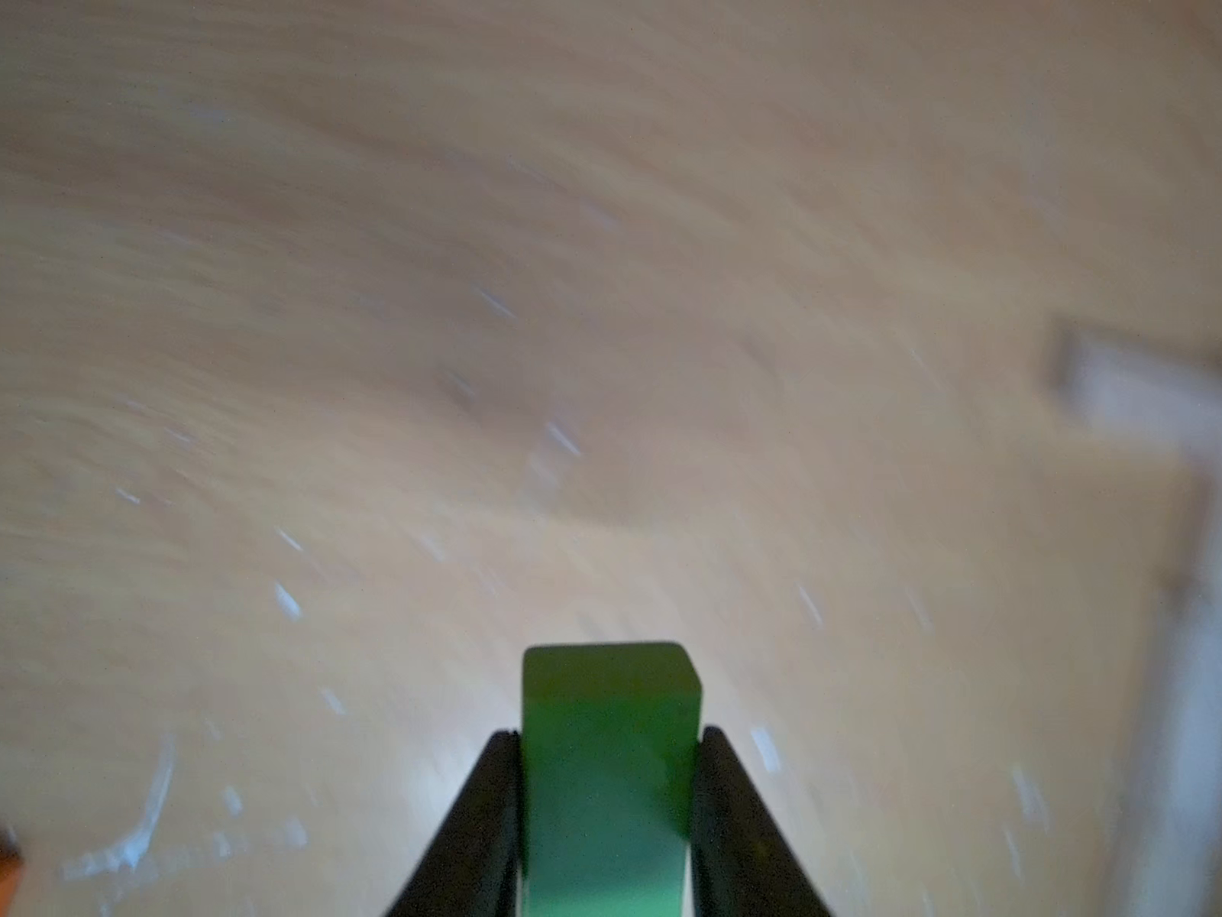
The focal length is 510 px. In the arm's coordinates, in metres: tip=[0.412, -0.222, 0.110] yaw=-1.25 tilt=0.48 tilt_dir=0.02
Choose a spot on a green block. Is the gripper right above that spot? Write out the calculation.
Green block: at (612, 698)
Spot straight below the gripper: (596, 754)
Error right in the picture ≈ 0.000 m
Error up in the picture ≈ 0.017 m
Picture right, in the arm's axes = (cos(yaw), sin(yaw)) = (cos(-1.25), sin(-1.25)) = (0.315, -0.949)
Picture up, in the arm's axes = (-sin(yaw), cos(yaw)) = (0.949, 0.315)
Move = error right · picture right + error up · picture up = 0.000 · (0.315, -0.949) + 0.017 · (0.949, 0.315) = (0.016, 0.005) m
Goal = tip + move = (0.412, -0.222) + (0.016, 0.005) = (0.428, -0.217) m
Distance to move = √(0.016² + 0.005²) = 0.017 m
Lined up (within 0.02 m)? 0.017 < 0.02, so yes
